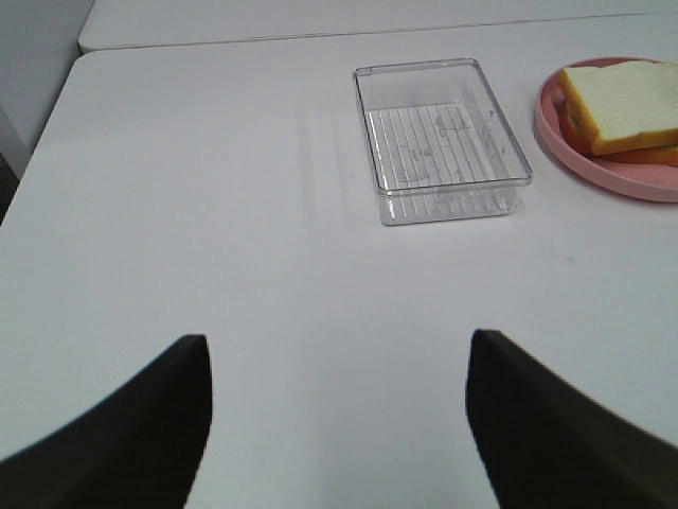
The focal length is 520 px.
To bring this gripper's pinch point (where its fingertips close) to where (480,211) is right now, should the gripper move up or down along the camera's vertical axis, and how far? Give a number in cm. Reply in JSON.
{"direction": "up", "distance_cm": 5.0}

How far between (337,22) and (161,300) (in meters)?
0.47

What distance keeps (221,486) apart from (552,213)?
35.6 cm

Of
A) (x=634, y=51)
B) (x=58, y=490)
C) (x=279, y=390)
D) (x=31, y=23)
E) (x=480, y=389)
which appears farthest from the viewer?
(x=634, y=51)

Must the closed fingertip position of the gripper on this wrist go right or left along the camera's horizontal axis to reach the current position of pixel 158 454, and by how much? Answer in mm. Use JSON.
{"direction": "left", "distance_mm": 30}

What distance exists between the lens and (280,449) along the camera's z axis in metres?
0.35

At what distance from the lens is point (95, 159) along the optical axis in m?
0.54

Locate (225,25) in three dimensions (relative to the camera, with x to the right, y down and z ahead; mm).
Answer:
(-153, -280, 717)

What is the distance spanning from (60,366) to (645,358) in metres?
0.43

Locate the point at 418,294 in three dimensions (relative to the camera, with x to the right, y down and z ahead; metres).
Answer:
(0.067, 0.051, 0.427)

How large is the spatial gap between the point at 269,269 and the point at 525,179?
0.23 meters

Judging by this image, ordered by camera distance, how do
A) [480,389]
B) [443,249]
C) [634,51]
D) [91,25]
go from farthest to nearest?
[91,25] > [634,51] > [443,249] > [480,389]

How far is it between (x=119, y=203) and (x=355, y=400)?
0.30 metres

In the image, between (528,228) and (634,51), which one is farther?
(634,51)

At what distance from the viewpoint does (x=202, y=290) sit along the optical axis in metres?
0.43

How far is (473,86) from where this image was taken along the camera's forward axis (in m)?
0.56

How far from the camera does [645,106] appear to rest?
1.639 ft

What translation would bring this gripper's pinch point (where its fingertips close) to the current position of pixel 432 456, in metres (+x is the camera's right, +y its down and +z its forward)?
(0.062, 0.115, 0.223)

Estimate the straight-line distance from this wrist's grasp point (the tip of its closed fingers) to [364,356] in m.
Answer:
0.28

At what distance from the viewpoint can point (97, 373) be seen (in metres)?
0.39

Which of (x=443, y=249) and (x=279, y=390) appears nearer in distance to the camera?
(x=279, y=390)

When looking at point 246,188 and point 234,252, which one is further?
point 246,188

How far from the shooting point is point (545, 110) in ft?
1.83

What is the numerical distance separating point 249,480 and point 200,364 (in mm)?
262

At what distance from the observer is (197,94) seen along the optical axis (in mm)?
614

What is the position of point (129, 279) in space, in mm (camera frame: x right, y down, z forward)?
(-175, 40, 443)

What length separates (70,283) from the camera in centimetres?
44.1
